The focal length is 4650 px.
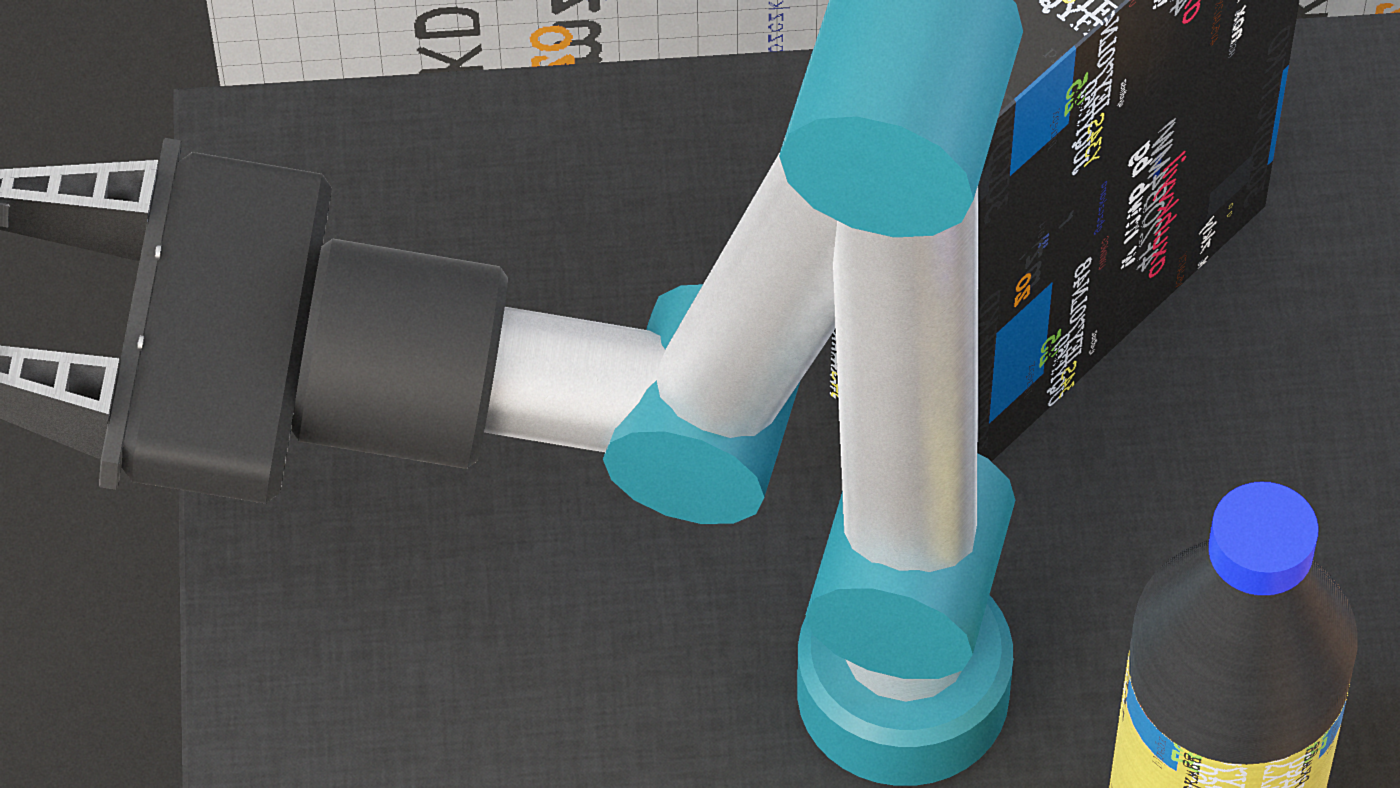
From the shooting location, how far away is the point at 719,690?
1.536 meters

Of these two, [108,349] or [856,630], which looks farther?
[108,349]

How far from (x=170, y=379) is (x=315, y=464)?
5.19 inches

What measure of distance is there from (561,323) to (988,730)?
0.628ft

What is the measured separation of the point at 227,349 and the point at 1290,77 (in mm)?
423

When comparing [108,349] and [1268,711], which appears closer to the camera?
[1268,711]

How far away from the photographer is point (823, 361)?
1604 millimetres

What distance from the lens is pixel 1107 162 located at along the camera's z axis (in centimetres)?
149.1

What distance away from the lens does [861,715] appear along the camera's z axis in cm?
149.1

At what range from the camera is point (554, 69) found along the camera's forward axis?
1.671m

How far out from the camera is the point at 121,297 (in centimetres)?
263.6

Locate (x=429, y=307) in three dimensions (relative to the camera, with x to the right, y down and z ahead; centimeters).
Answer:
(-8.5, -2.7, 146.2)

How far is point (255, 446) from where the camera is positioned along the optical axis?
1.452 m

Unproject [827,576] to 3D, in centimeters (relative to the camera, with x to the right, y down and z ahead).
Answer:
(3.9, 5.6, 143.6)

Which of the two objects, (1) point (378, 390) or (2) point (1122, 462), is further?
(2) point (1122, 462)

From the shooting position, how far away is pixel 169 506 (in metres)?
2.563

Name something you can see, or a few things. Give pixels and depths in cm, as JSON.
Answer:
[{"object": "bottle", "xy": [1238, 656], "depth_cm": 135.2}]

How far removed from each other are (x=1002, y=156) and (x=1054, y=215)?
2.74 inches
